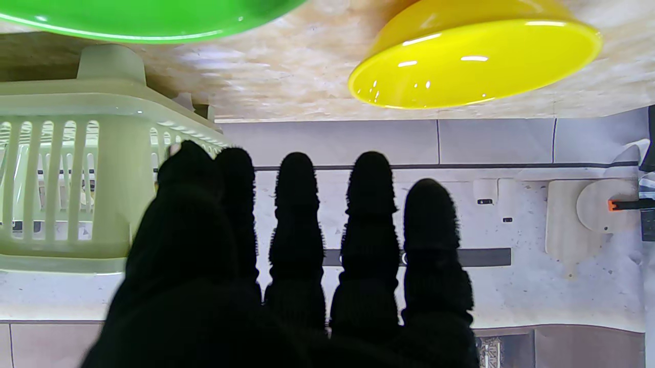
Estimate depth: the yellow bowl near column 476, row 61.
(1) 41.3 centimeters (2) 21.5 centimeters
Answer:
(2) 21.5 centimeters
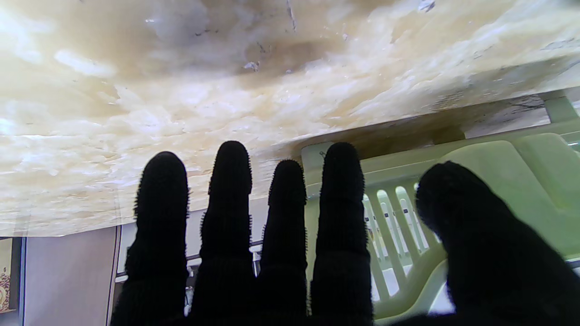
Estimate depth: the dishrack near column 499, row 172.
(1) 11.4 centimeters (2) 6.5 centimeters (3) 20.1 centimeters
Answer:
(3) 20.1 centimeters
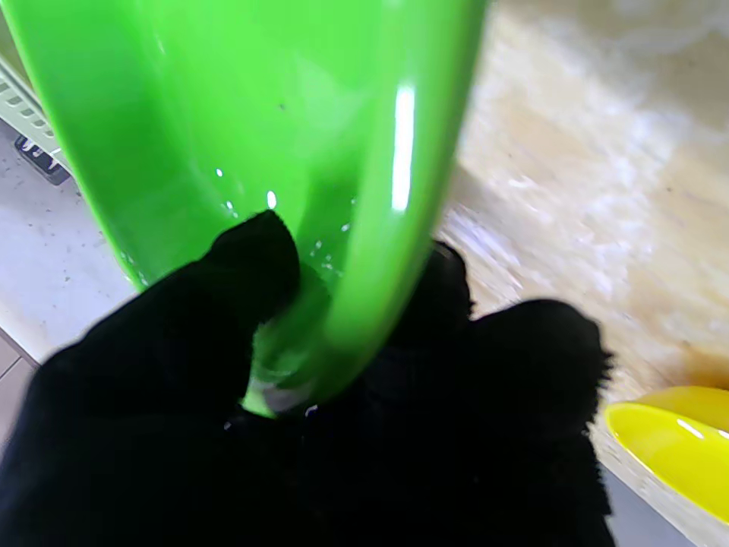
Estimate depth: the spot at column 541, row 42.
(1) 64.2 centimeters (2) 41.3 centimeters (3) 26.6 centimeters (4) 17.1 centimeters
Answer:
(4) 17.1 centimeters
